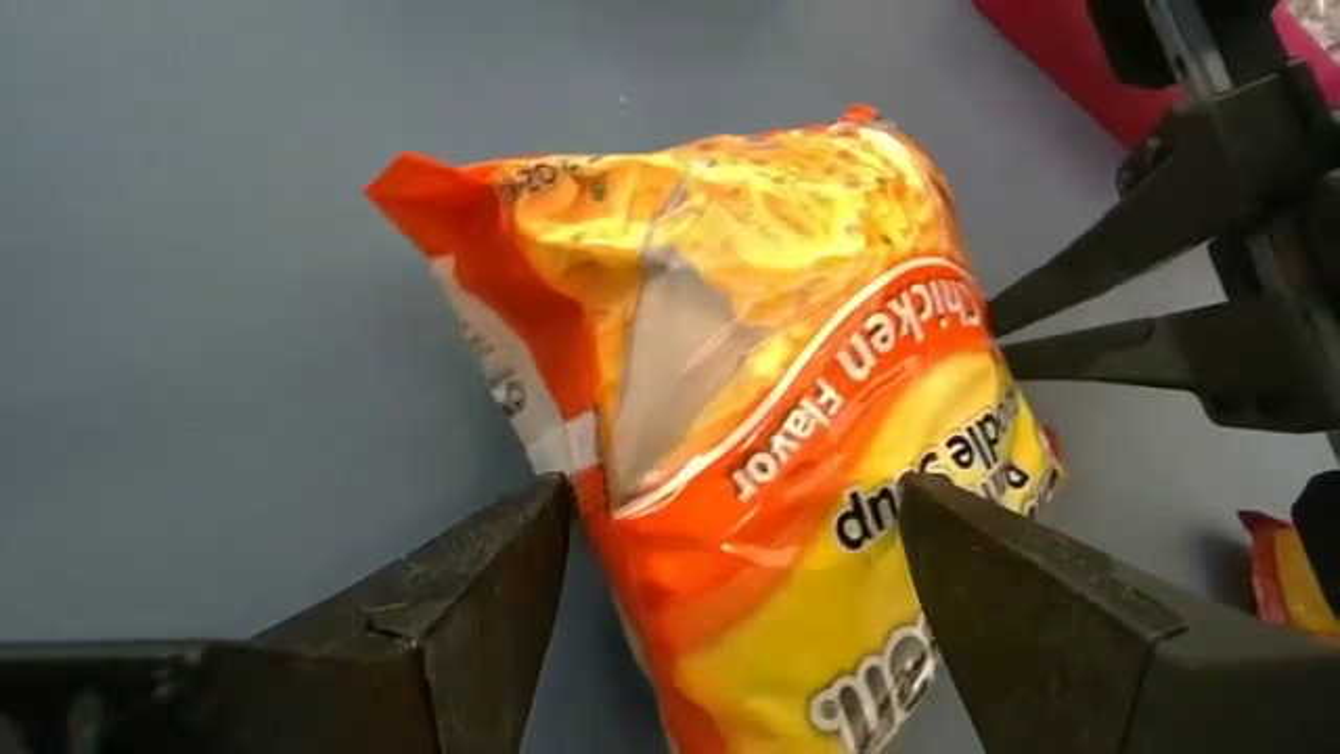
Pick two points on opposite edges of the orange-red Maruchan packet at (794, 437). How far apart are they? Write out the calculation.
Real size ≈ 9.0 cm
Opposite edges: (638, 154), (929, 681)
Size in pixels = √((929 − 638)² + (681 − 154)²) = 602 px
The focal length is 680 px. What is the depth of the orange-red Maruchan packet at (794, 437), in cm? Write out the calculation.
Distance = focal length × real size ÷ size in pixels = 680 × 9.0 ÷ 602 = 10.2 cm
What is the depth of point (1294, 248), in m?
0.125
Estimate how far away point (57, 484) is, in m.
0.095
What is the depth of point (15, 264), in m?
0.101
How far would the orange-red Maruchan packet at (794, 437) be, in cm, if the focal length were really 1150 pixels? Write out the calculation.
Distance = focal length × real size ÷ size in pixels = 1150 × 9.0 ÷ 602 = 17.2 cm
